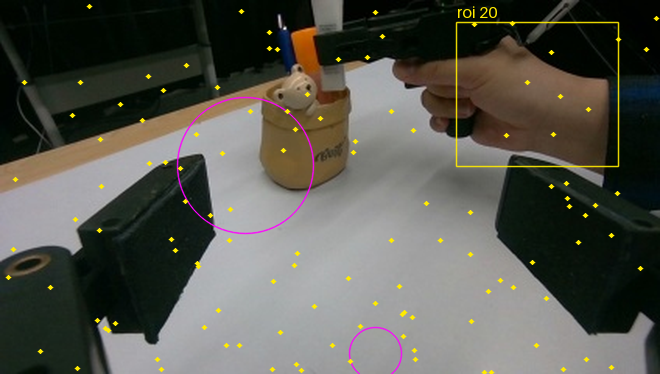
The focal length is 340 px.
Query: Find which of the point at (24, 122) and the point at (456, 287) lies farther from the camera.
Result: point at (24, 122)
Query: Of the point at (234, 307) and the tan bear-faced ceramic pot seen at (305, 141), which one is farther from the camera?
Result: tan bear-faced ceramic pot seen at (305, 141)
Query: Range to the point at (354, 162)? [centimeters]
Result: 34.8
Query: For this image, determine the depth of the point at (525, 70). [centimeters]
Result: 23.4
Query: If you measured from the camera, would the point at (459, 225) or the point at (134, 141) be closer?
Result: point at (459, 225)
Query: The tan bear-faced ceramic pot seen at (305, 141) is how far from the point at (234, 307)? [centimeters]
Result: 13.8
